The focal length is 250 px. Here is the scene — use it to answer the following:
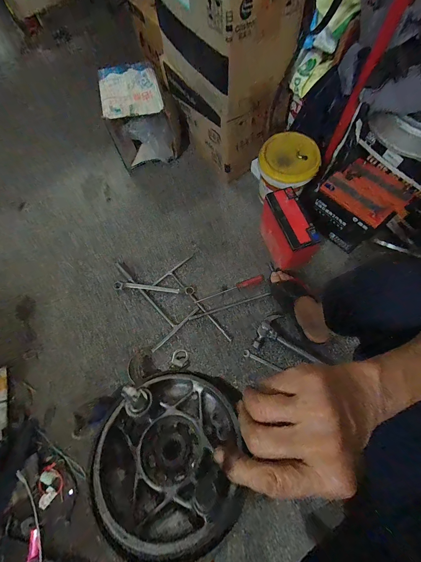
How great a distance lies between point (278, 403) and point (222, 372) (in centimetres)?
54.0

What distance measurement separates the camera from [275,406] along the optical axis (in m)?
0.172

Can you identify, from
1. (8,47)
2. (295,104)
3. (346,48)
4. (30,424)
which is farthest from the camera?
(8,47)

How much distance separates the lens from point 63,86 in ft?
4.522

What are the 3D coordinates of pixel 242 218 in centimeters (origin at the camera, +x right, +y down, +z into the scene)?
(11.2, -22.0, 86.7)

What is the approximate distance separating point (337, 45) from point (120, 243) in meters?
0.803

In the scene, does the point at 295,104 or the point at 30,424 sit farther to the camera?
the point at 295,104

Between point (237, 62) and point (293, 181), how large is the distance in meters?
0.325

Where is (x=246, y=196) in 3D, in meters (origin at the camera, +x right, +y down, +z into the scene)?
(0.129, -0.304, 0.883)

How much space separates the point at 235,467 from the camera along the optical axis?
168 mm

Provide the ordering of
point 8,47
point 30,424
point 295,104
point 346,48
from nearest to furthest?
point 346,48, point 30,424, point 295,104, point 8,47

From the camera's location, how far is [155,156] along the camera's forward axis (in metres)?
0.910

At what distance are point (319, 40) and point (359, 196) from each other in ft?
1.285

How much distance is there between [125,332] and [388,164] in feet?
2.938

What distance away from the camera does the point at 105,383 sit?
69.4 cm

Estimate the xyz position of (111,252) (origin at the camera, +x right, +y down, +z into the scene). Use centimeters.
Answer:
(-34.0, -9.8, 84.4)

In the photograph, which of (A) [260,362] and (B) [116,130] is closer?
(A) [260,362]

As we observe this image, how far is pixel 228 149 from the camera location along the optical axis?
79.5cm

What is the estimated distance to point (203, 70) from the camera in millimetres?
665

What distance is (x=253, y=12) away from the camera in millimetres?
517

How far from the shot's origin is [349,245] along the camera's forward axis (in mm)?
758

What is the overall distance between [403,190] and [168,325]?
0.756m
